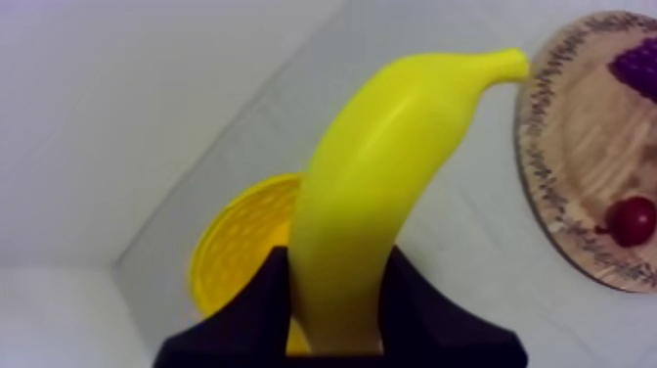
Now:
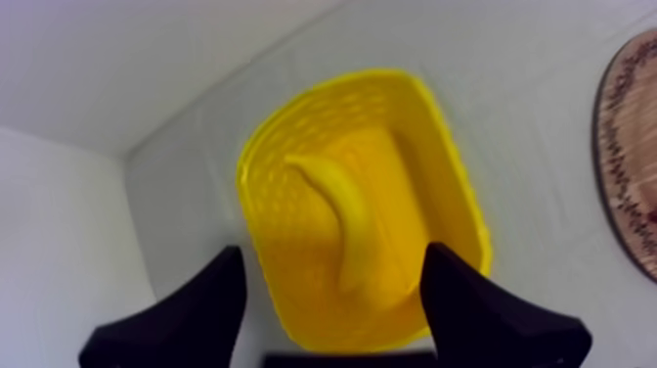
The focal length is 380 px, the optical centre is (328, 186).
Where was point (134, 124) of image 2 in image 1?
[109, 240]
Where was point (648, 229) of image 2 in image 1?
[598, 243]
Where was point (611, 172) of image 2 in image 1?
[544, 198]
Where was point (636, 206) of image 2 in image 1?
[580, 223]
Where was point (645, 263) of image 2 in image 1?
[602, 276]
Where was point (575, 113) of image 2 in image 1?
[497, 146]
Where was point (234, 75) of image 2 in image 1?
[180, 181]
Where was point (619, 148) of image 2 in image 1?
[548, 171]
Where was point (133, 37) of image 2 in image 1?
[82, 174]
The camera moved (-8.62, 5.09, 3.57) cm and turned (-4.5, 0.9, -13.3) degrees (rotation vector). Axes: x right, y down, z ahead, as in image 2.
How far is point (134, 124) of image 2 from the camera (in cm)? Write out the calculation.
In image 1: (109, 240)
Lens distortion: too large to triangulate
Depth ≈ 50.1 cm
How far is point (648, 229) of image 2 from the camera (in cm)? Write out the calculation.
In image 1: (598, 243)
Lens distortion: too large to triangulate
Depth ≈ 29.8 cm
